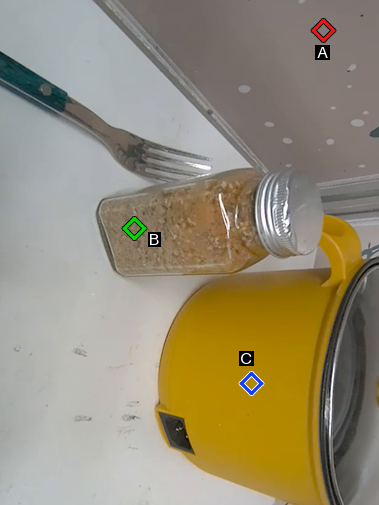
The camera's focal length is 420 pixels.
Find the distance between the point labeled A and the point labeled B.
Approximately 219 mm.
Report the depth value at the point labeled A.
Somewhere near 335 mm.
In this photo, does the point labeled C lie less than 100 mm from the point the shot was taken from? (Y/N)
N.
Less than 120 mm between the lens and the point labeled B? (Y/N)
N.
